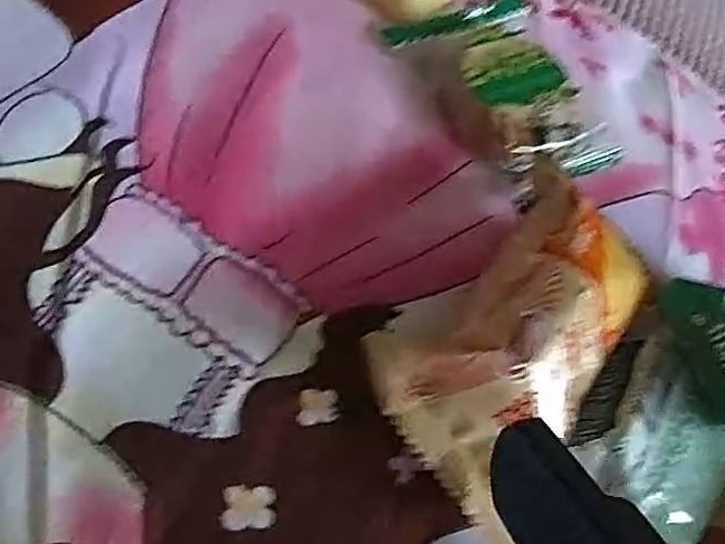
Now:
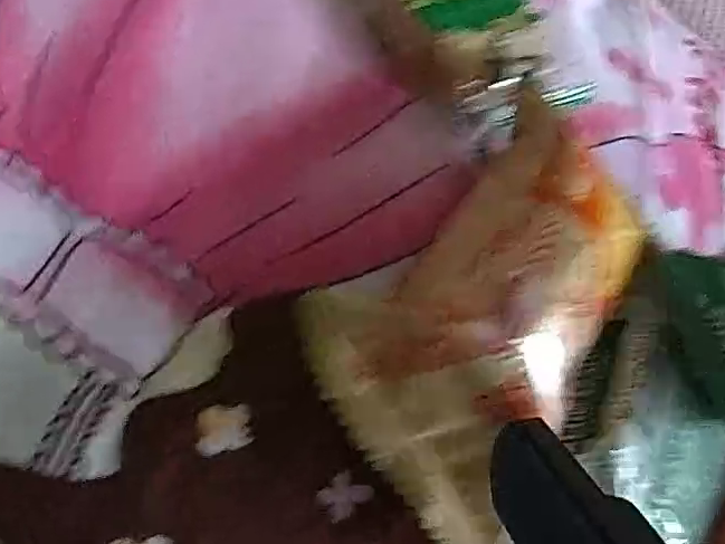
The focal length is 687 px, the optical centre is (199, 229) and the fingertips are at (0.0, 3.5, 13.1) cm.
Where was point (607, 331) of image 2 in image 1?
[620, 351]
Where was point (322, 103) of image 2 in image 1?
[398, 163]
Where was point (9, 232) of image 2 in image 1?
[159, 252]
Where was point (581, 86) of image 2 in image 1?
[611, 149]
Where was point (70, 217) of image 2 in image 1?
[205, 244]
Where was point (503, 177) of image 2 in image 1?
[525, 232]
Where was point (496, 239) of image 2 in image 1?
[512, 285]
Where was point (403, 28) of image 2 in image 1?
[464, 101]
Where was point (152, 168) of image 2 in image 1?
[267, 209]
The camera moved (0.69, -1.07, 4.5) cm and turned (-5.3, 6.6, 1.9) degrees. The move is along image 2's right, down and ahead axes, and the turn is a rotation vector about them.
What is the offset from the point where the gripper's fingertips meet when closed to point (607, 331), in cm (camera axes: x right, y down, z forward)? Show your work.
In image 1: (620, 351)
Lens distortion: too large to triangulate
Depth ≈ 14.2 cm
Right of the camera ≈ 9.7 cm
Down from the camera ≈ 2.4 cm
From the fingertips = (right, down, depth) − fingertips = (9.7, 2.4, 14.2) − (0.0, 3.5, 13.1) = (9.7, -1.1, 1.1) cm
Would closing now pinch that exact spot? no
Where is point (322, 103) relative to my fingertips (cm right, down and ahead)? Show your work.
In image 1: (398, 163)
Lens distortion: small
Without the rotation = (398, 163) rotated by (5.3, -6.6, -1.9) degrees = (313, 95)
Disparity in x = 313 − 322 = -9 px, too small to triangulate
Depth ≈ 16.8 cm
Right of the camera ≈ 3.1 cm
Down from the camera ≈ -3.2 cm
From the fingertips = (right, down, depth) − fingertips = (3.1, -3.2, 16.8) − (0.0, 3.5, 13.1) = (3.1, -6.7, 3.7) cm
Would closing now pinch that exact spot? no
